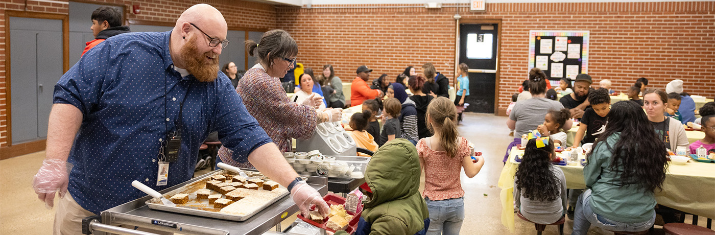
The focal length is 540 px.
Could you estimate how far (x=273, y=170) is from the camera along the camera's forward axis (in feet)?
7.07

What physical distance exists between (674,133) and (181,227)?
4719 mm

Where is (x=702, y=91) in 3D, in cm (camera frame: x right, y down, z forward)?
(754, -56, 1180)

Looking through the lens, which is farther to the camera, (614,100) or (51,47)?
(614,100)

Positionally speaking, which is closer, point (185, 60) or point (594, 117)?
point (185, 60)

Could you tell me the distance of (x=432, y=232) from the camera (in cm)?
347

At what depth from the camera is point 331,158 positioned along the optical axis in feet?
10.3

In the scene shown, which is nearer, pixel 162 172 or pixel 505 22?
pixel 162 172

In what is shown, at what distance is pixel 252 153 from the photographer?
7.30ft

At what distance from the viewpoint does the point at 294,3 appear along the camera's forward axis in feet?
45.3

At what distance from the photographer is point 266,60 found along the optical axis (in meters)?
2.90

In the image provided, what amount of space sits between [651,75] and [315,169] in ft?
37.2

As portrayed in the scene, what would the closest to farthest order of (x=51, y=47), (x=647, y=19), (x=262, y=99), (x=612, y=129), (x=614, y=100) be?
(x=262, y=99), (x=612, y=129), (x=51, y=47), (x=614, y=100), (x=647, y=19)

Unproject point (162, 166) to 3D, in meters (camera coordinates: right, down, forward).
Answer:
(-0.76, 0.19, 2.10)

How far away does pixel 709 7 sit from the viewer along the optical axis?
11375mm

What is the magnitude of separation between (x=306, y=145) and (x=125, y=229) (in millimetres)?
1580

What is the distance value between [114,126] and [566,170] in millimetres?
3474

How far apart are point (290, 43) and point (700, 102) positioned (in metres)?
9.01

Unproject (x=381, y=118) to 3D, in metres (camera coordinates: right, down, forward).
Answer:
(0.29, 0.02, 6.63)

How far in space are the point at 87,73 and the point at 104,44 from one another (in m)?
0.15

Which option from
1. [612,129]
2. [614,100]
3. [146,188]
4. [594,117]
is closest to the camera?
[146,188]

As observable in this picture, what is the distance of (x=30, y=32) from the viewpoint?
7.81 meters

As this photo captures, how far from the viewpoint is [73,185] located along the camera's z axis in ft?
7.13
